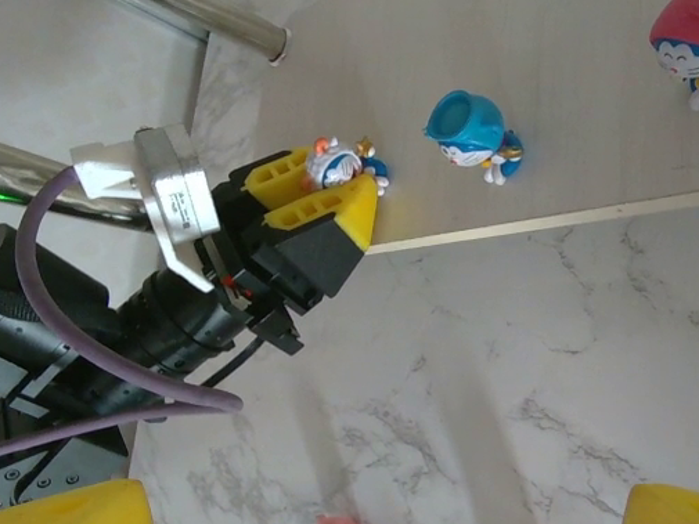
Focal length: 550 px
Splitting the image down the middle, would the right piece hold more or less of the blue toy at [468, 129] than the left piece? More
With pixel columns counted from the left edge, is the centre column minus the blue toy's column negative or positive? Negative
